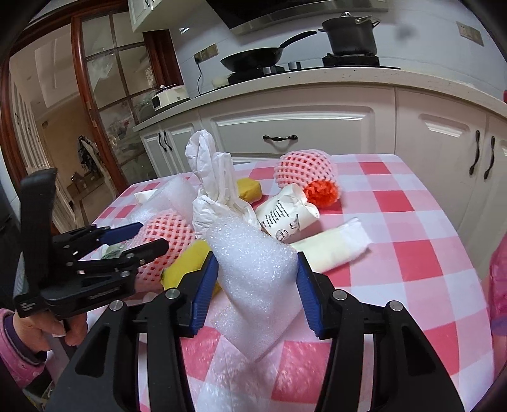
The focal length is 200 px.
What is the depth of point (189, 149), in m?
0.185
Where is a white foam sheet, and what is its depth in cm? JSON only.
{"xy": [257, 272], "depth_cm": 11.4}
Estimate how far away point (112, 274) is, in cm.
11.9
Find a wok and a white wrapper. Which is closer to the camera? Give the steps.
Wok: pixel (266, 56), depth ≈ 66.2 cm
White wrapper: pixel (284, 215), depth ≈ 20.7 cm
Comparison: 20.7 < 66.2
Closer to the camera: white wrapper
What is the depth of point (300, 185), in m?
0.245
